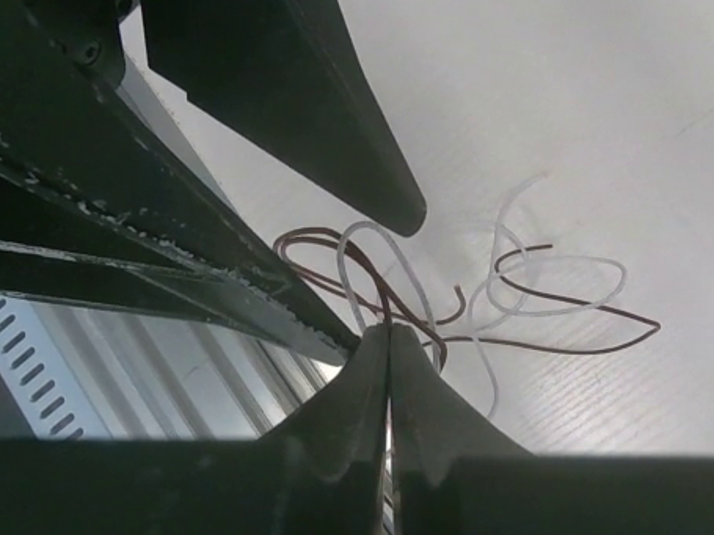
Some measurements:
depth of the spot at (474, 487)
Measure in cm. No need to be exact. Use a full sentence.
The camera sees the spot at (474, 487) at a depth of 3 cm.
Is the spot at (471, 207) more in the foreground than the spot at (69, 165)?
no
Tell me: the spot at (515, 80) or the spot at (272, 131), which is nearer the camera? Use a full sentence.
Weighing the spot at (515, 80) against the spot at (272, 131) for camera distance, the nearer is the spot at (272, 131).
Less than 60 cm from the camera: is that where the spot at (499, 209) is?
yes
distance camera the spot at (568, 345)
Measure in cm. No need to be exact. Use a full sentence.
Measured from the camera, the spot at (568, 345) is 28 cm away.
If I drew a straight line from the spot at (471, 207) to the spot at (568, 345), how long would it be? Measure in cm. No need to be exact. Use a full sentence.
From the spot at (471, 207) to the spot at (568, 345) it is 8 cm.
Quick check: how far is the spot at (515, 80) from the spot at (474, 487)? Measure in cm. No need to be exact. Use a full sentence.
Between the spot at (515, 80) and the spot at (474, 487), the distance is 30 cm.
